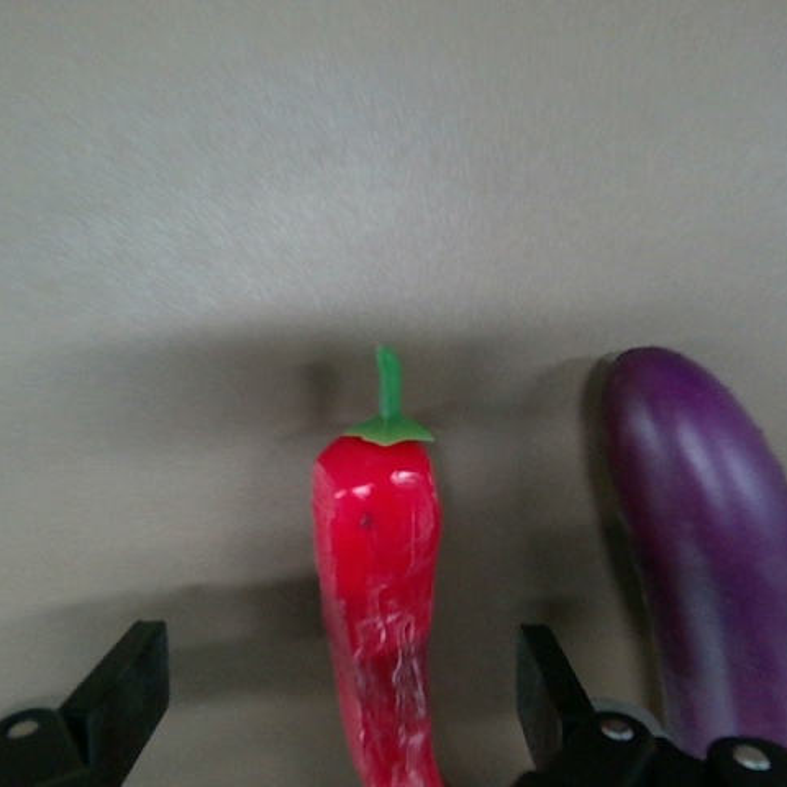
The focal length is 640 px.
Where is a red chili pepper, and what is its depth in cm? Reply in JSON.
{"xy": [376, 507], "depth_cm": 14.0}
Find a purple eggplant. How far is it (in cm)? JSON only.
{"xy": [727, 561], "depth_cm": 14.2}
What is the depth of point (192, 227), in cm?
15.5
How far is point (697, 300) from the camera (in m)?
0.168
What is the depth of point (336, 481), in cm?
14.1
